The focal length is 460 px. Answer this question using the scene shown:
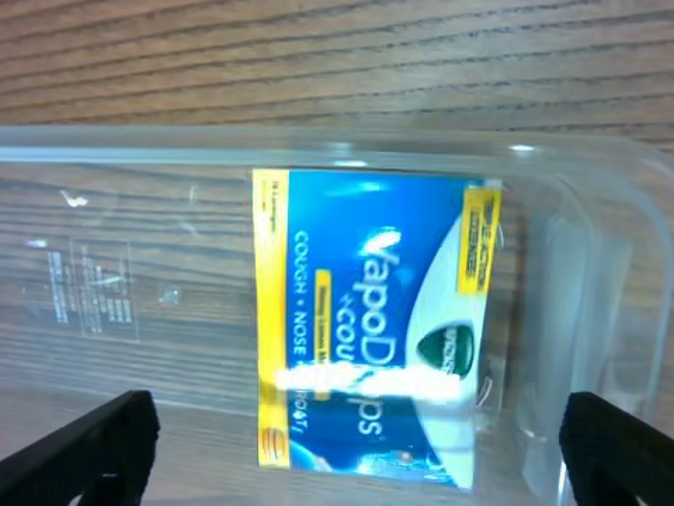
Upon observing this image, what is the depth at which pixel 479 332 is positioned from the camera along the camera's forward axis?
0.145 meters

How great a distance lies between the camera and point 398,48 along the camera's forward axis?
0.548ft

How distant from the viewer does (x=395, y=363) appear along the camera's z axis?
0.151 metres

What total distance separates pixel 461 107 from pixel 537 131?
0.095ft

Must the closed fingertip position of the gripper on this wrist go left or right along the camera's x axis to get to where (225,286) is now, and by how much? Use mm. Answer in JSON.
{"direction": "left", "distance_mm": 52}

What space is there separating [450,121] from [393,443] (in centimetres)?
11.8

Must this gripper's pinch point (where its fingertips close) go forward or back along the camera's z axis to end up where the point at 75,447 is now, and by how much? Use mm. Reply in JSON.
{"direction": "back", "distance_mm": 22}

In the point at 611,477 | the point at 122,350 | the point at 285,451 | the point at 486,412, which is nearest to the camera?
the point at 611,477

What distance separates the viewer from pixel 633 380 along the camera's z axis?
17.5 centimetres

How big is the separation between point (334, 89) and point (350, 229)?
0.206 feet

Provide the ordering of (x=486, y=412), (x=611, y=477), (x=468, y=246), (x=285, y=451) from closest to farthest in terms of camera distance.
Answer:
(x=611, y=477) → (x=468, y=246) → (x=285, y=451) → (x=486, y=412)

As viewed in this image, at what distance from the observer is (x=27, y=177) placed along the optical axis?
20.9cm

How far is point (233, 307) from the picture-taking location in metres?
0.202

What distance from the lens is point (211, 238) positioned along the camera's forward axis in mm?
197

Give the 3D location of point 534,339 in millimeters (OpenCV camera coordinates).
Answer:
(79, 35, 179)

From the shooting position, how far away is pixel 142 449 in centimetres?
9.3

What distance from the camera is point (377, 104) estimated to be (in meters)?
0.173

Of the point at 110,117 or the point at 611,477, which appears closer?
the point at 611,477

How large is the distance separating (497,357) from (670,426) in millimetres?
73

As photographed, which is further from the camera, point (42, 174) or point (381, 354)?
point (42, 174)

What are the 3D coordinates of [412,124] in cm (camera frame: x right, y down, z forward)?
(2.9, -4.9, 17.2)

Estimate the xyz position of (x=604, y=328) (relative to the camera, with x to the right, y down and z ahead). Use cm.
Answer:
(10.4, 2.9, 17.3)

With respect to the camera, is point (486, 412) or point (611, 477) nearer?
point (611, 477)

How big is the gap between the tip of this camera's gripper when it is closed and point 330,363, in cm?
6.1

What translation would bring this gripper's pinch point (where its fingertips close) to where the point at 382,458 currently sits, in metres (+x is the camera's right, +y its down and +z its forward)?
(0.013, 0.039, 0.066)

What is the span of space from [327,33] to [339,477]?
7.50 inches

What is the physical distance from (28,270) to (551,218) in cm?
23.3
